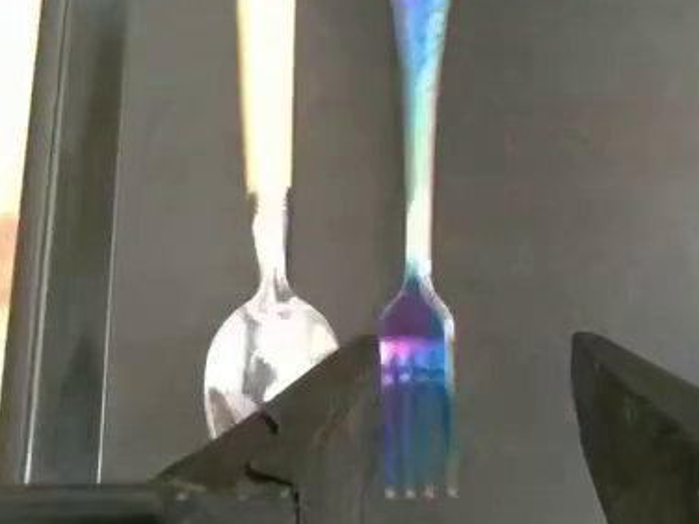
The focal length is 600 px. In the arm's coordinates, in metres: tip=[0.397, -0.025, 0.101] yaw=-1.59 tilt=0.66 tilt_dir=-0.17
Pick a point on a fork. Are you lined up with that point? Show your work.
Fork: at (417, 335)
Where the gripper would land if it went straight down: (422, 393)
Offset right in the picture ~ -0.001 m
Offset up in the picture ~ 0.020 m
Picture right, in the arm's axes = (cos(yaw), sin(yaw)) = (cos(-1.59), sin(-1.59)) = (-0.019, -1.000)
Picture up, in the arm's axes = (-sin(yaw), cos(yaw)) = (1.000, -0.019)
Move = offset right * picture right + offset up * picture up = -0.001 * (-0.019, -1.000) + 0.020 * (1.000, -0.019) = (0.020, 0.001) m
Target = tip + move = (0.397, -0.025) + (0.020, 0.001) = (0.417, -0.024) m
Length of the move = sqrt(0.020**2 + 0.001**2) = 0.02002 m
Lined up (within 0.02 m)? 0.02002 >= 0.02, so no
